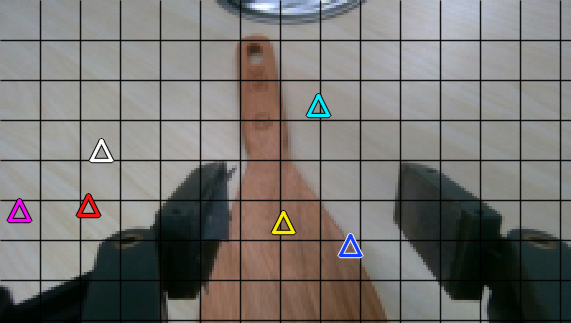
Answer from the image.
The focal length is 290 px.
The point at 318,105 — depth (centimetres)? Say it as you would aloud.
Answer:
eighteen centimetres
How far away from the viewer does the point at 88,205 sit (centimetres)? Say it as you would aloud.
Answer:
fifteen centimetres
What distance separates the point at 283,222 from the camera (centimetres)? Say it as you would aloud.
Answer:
thirteen centimetres
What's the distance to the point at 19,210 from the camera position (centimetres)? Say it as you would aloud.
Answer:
sixteen centimetres
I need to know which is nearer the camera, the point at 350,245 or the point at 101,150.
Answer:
the point at 350,245
